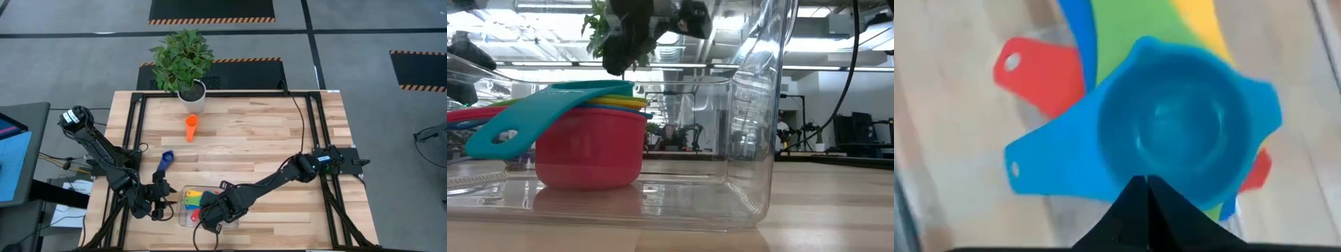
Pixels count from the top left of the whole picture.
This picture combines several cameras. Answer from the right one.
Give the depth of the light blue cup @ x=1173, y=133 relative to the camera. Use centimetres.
around 13.3 cm
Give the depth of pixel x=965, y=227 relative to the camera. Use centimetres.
around 19.6 cm
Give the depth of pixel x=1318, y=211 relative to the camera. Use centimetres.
around 18.9 cm
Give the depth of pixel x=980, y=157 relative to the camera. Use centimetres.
around 20.0 cm
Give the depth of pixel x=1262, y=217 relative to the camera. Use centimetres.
around 19.0 cm
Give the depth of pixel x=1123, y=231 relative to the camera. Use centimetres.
around 6.4 cm
